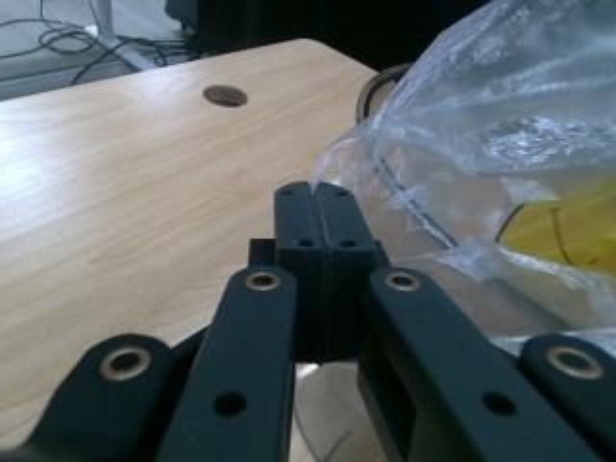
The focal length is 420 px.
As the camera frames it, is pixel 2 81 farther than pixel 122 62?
No

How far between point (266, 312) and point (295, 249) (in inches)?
0.78

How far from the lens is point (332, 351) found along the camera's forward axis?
93mm

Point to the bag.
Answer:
(514, 108)

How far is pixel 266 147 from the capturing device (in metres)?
0.40

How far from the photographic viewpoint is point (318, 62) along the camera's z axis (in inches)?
22.64

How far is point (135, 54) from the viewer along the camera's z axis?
67.71 inches

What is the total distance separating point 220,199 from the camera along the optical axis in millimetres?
327

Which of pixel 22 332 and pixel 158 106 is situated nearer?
pixel 22 332

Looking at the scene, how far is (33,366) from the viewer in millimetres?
203

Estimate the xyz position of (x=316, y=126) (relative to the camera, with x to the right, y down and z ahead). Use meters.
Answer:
(0.009, -0.112, 0.446)

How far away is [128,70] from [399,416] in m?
1.88

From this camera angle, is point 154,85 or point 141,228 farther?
point 154,85

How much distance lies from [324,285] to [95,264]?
0.713 feet

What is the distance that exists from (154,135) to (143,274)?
0.16 metres

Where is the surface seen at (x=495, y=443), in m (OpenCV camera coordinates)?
(0.021, 0.024, 0.047)

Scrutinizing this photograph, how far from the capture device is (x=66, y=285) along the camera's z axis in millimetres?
240

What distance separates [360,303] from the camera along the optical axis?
0.09 m

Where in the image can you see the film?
(493, 95)
